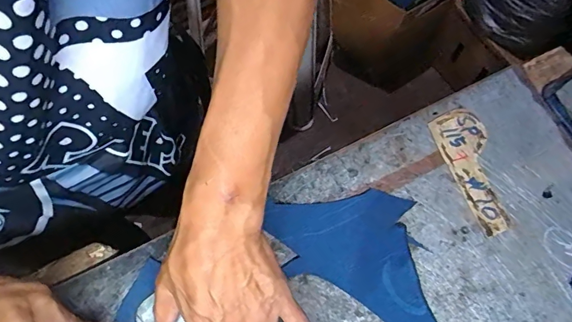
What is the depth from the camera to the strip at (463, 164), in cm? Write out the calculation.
Opposite edges: (447, 112), (506, 230)
Physical span across the view ≈ 13.4 cm
Span in pixels = sqrt((506 - 447)^2 + (230 - 112)^2) = 132 px
Focal length ≈ 410 px
Depth = focal length * physical span / span in pixels = 410 * 13.4 / 132 = 41.6 cm
